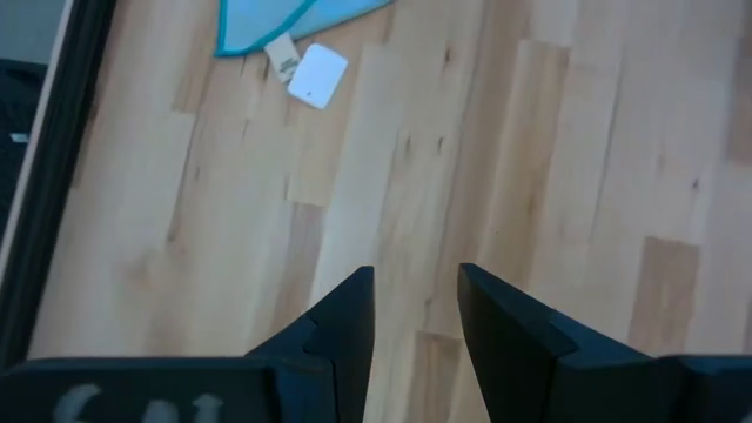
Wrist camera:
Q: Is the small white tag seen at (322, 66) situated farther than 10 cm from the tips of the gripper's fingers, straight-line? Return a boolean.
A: True
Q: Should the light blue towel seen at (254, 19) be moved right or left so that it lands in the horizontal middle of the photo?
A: right
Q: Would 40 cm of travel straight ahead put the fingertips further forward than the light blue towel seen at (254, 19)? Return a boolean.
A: True
